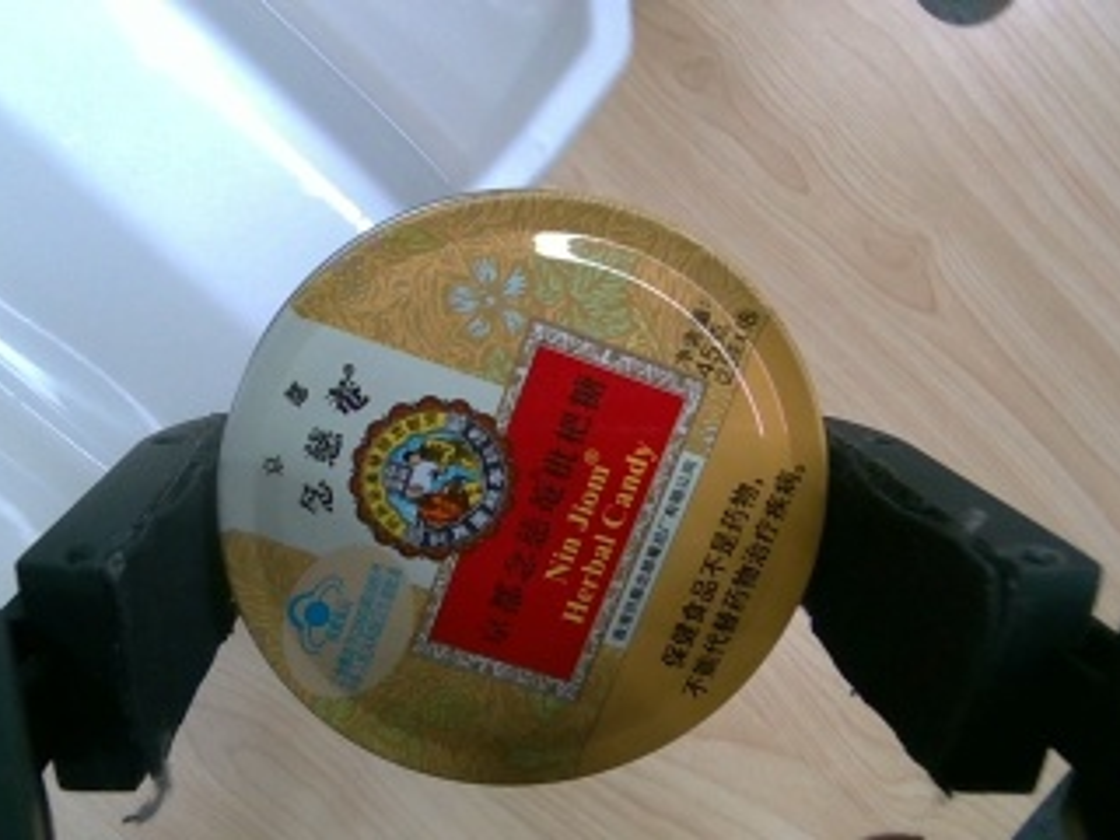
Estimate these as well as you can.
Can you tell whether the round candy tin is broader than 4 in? no
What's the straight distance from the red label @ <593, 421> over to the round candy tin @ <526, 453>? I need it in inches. 0.3
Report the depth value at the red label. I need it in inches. 2.9
